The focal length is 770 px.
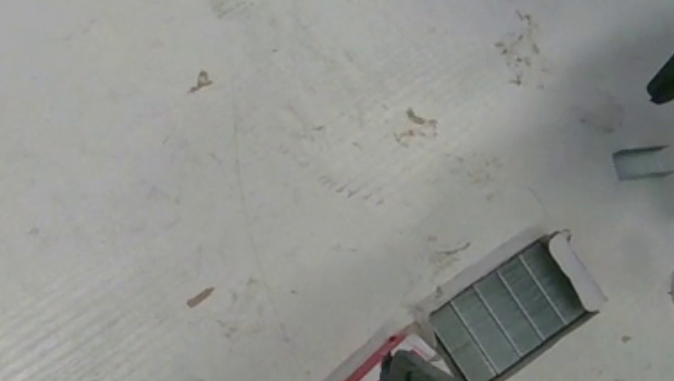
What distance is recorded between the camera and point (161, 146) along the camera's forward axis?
0.312 meters

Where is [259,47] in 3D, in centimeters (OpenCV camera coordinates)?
(-3.4, -6.2, 34.2)

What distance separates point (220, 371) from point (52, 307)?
6.9cm

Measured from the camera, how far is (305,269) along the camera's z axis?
316mm

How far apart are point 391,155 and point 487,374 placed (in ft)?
0.326

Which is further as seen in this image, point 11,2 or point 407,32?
point 407,32

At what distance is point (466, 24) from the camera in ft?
1.252

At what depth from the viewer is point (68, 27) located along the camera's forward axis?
315 mm

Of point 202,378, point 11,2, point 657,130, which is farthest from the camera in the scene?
point 657,130

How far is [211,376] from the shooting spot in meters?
0.289

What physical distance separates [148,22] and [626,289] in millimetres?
237

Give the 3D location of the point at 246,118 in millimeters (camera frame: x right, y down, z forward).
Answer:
(-38, -30, 329)

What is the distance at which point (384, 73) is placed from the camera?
0.359 meters

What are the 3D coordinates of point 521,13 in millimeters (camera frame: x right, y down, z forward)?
(83, -81, 394)

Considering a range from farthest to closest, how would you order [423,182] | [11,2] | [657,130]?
1. [657,130]
2. [423,182]
3. [11,2]

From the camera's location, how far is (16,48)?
0.305 m

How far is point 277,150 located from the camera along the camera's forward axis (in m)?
0.329

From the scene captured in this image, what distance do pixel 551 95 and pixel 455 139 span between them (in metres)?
0.055

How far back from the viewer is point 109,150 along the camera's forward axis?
30.5 centimetres

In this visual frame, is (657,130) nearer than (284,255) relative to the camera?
No

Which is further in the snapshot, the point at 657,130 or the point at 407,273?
the point at 657,130

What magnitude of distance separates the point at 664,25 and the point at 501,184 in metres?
0.127

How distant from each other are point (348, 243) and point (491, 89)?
0.338ft
